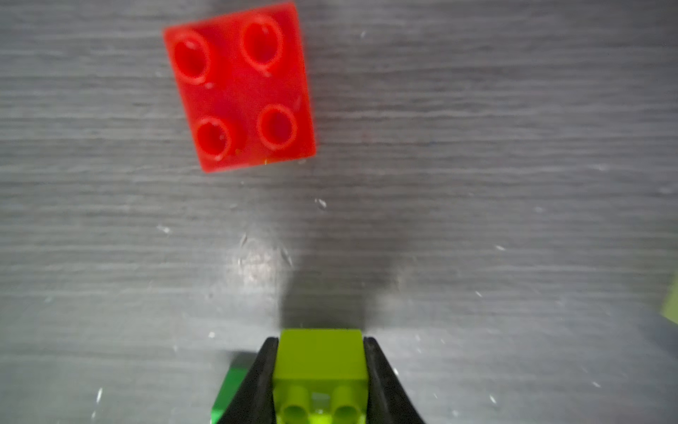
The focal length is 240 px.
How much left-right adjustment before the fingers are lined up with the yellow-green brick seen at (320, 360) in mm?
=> 3 mm to the left
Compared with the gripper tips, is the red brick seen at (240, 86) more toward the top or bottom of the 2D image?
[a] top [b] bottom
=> [a] top
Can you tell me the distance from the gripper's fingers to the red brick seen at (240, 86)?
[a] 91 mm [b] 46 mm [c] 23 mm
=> [a] 91 mm
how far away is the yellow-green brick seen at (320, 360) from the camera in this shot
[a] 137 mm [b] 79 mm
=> [b] 79 mm
